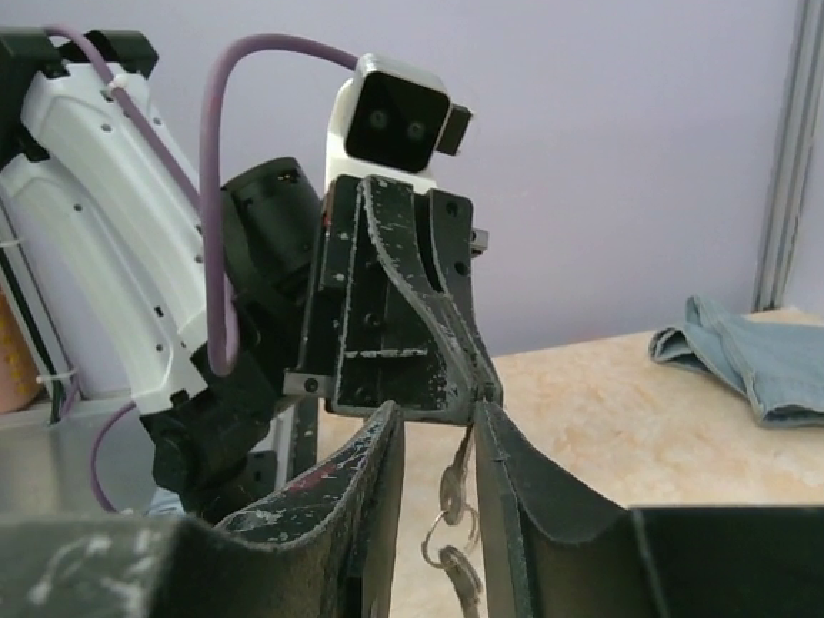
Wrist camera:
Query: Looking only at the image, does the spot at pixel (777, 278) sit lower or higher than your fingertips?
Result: In the image, the spot at pixel (777, 278) appears higher than the fingertips.
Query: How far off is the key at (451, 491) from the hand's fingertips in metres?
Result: I estimate 0.042 metres.
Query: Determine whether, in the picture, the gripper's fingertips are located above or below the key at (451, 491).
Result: In the picture, the gripper's fingertips are above the key at (451, 491).
